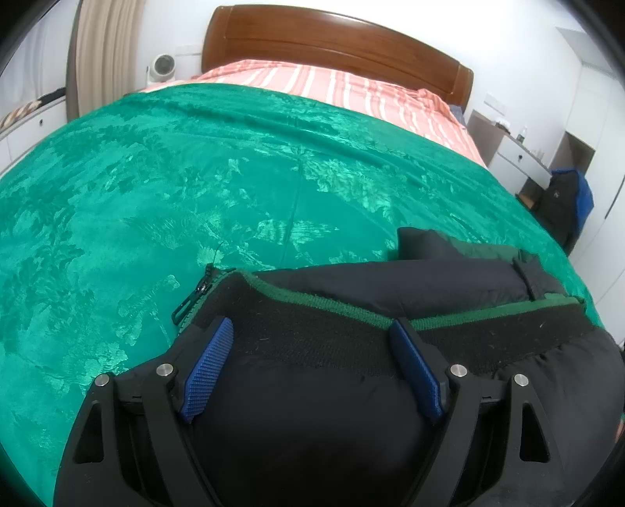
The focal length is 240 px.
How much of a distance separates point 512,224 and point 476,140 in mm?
1476

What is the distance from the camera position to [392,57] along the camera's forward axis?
1102mm

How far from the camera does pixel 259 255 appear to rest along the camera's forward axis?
17.4 cm

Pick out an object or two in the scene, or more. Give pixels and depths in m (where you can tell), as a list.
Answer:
- wooden headboard (335, 42)
- white nightstand (519, 155)
- bulky black padded jacket (390, 284)
- green bedspread (195, 187): 0.211 m

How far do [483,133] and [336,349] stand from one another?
1961 millimetres

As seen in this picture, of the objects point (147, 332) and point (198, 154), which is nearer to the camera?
point (147, 332)

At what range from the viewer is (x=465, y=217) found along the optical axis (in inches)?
12.84

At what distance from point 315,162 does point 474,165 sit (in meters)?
0.81

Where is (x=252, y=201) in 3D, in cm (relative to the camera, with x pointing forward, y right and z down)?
(21.5, -5.4, -5.2)

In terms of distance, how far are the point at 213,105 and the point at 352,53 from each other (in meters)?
1.30

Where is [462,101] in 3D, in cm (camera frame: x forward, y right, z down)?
(122.0, 109.7, -114.1)

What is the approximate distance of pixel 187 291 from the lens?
0.445 feet

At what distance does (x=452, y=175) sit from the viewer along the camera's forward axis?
18.63 inches

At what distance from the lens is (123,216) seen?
0.16 metres

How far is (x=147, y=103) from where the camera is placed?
37.5 centimetres

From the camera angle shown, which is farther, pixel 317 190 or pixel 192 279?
pixel 317 190

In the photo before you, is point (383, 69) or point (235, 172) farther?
point (383, 69)

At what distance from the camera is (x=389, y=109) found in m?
1.01
